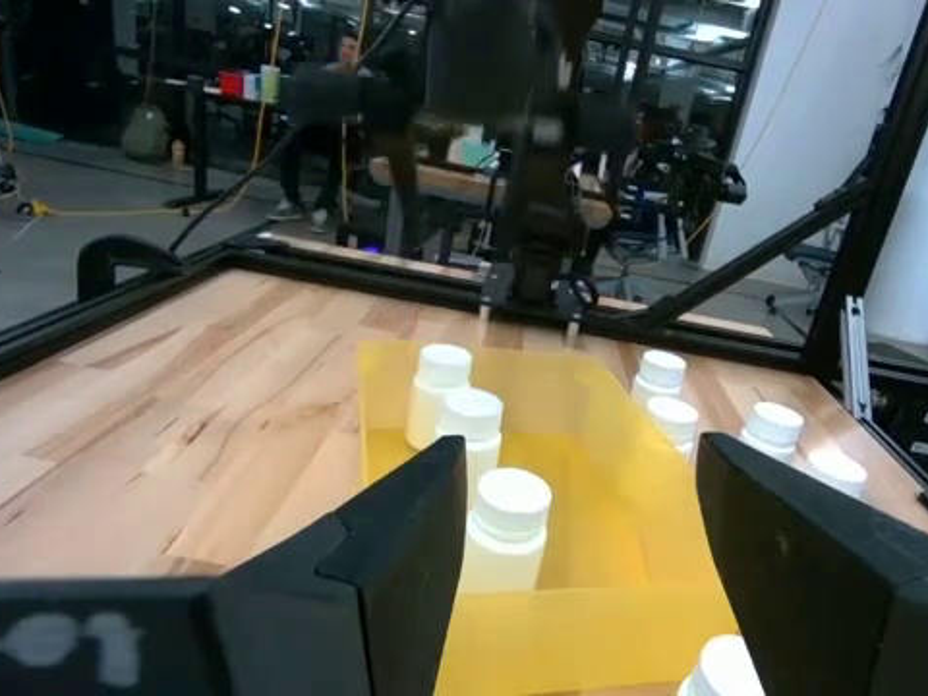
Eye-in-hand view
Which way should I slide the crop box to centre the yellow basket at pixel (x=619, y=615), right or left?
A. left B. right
B
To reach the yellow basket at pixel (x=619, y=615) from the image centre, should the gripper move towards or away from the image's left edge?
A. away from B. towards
A
